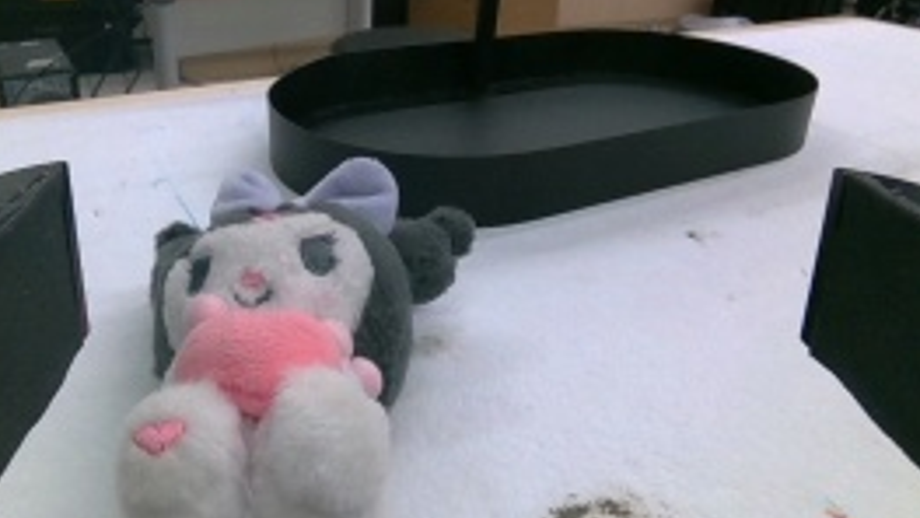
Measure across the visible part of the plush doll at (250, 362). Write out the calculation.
Physical size ≈ 5.7 cm
Endpoints: (154, 346), (398, 389)
Size in the image = √((398 - 154)² + (389 - 346)²) = 248 px
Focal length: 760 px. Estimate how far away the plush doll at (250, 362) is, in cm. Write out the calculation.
Depth = focal length × physical size / size in the image = 760 × 5.7 / 248 = 17.5 cm
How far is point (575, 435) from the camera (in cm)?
19.0
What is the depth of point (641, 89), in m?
0.465
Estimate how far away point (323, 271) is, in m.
0.164
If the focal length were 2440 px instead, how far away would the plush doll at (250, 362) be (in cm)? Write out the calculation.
Depth = focal length × physical size / size in the image = 2440 × 5.7 / 248 = 56.1 cm
